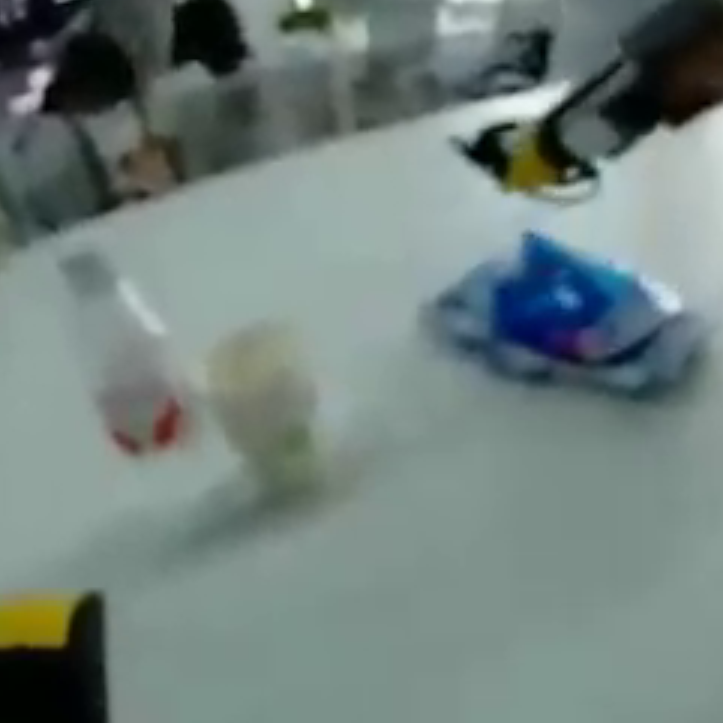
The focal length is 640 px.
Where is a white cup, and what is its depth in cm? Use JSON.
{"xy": [259, 391], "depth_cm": 31.9}
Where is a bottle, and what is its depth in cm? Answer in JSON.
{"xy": [127, 355], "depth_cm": 29.0}
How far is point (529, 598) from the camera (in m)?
0.277
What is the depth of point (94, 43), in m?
1.695
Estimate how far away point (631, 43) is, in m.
0.297
